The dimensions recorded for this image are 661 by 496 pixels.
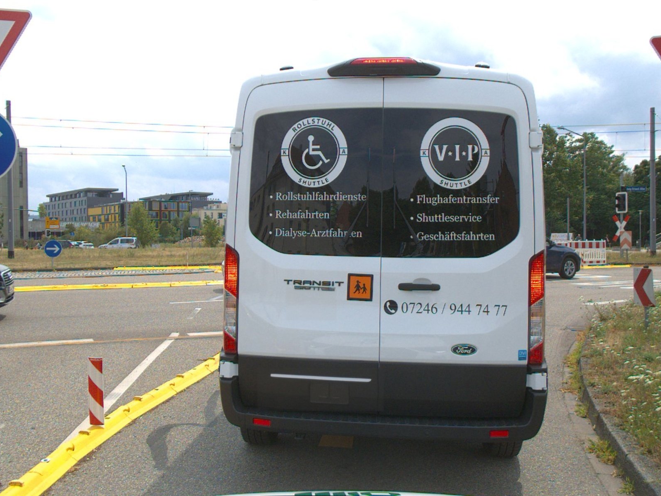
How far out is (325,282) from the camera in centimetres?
384

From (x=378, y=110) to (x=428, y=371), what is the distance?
1.45 metres

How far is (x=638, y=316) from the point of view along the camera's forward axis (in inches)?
421

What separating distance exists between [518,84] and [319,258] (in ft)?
4.96

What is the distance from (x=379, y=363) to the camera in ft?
12.5

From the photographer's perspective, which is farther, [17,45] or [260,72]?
[17,45]

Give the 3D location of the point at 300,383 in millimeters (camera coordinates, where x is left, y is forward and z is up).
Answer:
(165, 3718, -721)

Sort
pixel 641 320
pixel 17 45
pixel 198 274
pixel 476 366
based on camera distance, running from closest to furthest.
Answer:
1. pixel 476 366
2. pixel 17 45
3. pixel 641 320
4. pixel 198 274

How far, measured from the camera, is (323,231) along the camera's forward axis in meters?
3.82

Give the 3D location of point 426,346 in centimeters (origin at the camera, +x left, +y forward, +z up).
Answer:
(-54, 379, -53)

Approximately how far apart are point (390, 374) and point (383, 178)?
3.49ft

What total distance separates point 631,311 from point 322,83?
28.6 ft

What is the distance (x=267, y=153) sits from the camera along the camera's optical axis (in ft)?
13.3

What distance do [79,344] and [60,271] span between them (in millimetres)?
14951

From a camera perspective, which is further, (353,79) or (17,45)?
(17,45)

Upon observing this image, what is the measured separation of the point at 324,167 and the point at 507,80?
45.9 inches

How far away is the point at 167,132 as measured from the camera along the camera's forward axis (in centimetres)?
3716

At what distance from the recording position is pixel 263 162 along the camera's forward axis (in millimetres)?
3991

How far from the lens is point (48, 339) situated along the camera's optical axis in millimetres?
9705

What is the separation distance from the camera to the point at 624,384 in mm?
6361

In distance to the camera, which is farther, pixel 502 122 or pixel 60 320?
pixel 60 320

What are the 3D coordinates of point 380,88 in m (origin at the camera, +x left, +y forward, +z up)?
(-0.30, 3.93, 0.90)

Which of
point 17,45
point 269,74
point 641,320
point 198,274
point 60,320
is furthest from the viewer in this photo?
point 198,274
